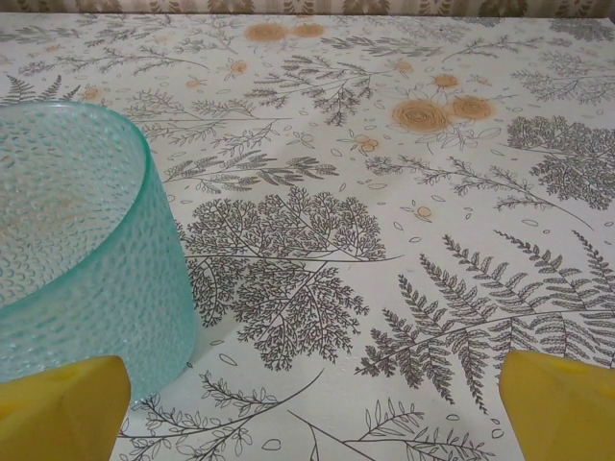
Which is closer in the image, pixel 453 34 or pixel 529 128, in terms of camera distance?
pixel 529 128

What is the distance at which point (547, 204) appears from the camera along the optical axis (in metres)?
0.220

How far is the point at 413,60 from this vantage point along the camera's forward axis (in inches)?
12.68

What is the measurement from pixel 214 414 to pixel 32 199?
4.17 inches

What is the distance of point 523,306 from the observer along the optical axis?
0.586 ft

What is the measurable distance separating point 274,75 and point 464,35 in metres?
0.190

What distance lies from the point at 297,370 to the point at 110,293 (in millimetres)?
94

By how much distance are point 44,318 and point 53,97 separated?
0.930 ft

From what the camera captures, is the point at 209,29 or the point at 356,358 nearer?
the point at 356,358

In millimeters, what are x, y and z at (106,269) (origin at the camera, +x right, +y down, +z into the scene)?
(-46, 9, 84)

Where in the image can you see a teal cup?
(78, 250)

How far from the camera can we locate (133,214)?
86 millimetres

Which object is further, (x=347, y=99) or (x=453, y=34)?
(x=453, y=34)

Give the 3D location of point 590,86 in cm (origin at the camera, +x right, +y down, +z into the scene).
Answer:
(22.4, -11.5, 29.7)

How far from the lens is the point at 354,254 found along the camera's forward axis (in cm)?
19.8

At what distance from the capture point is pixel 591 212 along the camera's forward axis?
21.5 centimetres

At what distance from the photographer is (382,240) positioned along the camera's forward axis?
0.667 feet

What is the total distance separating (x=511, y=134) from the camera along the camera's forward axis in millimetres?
260
